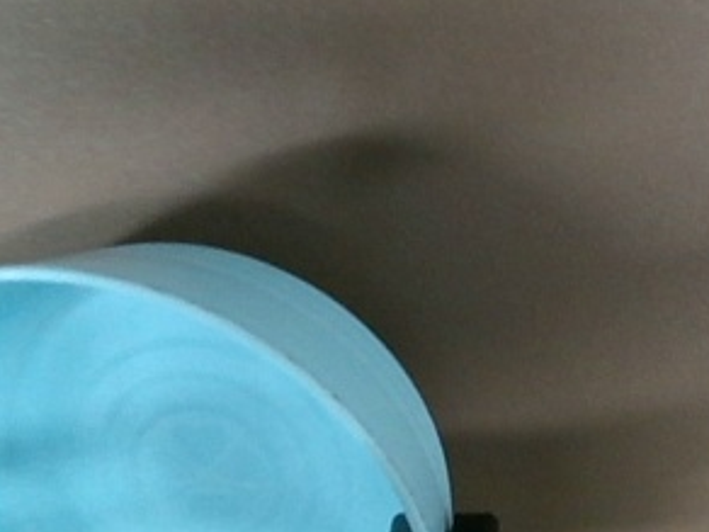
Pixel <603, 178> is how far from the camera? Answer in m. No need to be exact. 0.17 m
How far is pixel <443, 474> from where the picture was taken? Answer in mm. 167 mm
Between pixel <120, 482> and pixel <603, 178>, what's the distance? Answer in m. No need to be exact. 0.12 m
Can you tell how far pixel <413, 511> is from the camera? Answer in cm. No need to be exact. 14 cm
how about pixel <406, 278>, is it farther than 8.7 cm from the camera yes
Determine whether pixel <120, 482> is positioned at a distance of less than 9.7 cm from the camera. no
